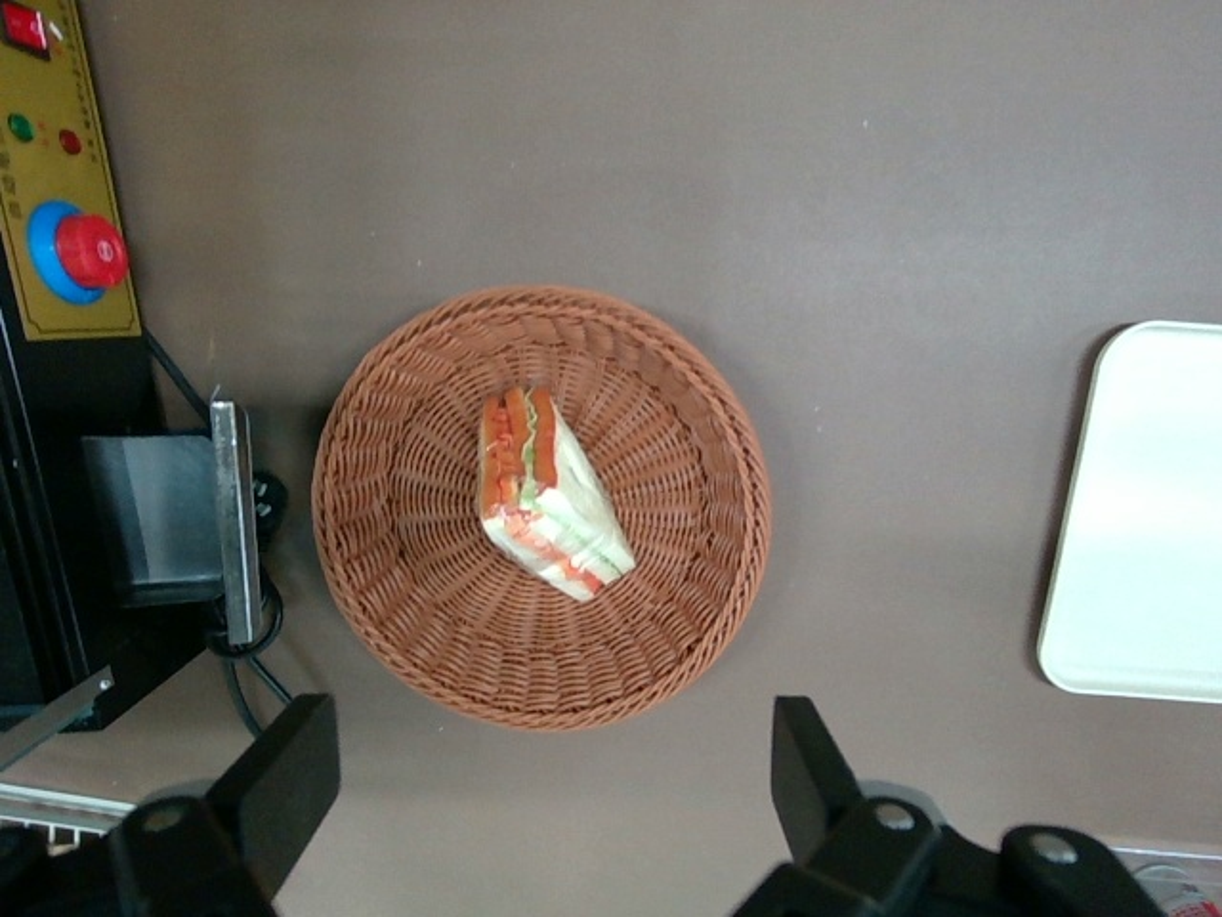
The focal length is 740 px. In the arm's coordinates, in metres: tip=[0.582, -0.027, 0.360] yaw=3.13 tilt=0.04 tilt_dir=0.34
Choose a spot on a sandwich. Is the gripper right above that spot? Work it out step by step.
Sandwich: pixel (550, 495)
Going straight down, the gripper lands at: (614, 455)
Gap right in the image ~ -0.029 m
Gap up in the image ~ -0.003 m
Image right, in the arm's axes = (cos(yaw), sin(yaw)) = (cos(3.13), sin(3.13)) = (-1.000, 0.012)
Image up, in the arm's axes = (-sin(yaw), cos(yaw)) = (-0.012, -1.000)
Move = gap right * image right + gap up * image up = -0.029 * (-1.000, 0.012) + (-0.003) * (-0.012, -1.000) = (0.029, 0.003) m
Target = tip + move = (0.582, -0.027) + (0.029, 0.003) = (0.611, -0.024) m
Distance to move = sqrt(0.029**2 + 0.003**2) = 0.029 m
Lined up (within 0.02 m)? 0.029 >= 0.02, so no
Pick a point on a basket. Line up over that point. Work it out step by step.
Basket: pixel (390, 572)
Going straight down, the gripper lands at: (614, 455)
Gap right in the image ~ -0.157 m
Gap up in the image ~ -0.082 m
Image right, in the arm's axes = (cos(yaw), sin(yaw)) = (cos(3.13), sin(3.13)) = (-1.000, 0.012)
Image up, in the arm's axes = (-sin(yaw), cos(yaw)) = (-0.012, -1.000)
Move = gap right * image right + gap up * image up = -0.157 * (-1.000, 0.012) + (-0.082) * (-0.012, -1.000) = (0.158, 0.080) m
Target = tip + move = (0.582, -0.027) + (0.158, 0.080) = (0.740, 0.053) m
Distance to move = sqrt(0.158**2 + 0.080**2) = 0.177 m
Lined up before the move (within 0.02 m)? 0.177 >= 0.02, so no
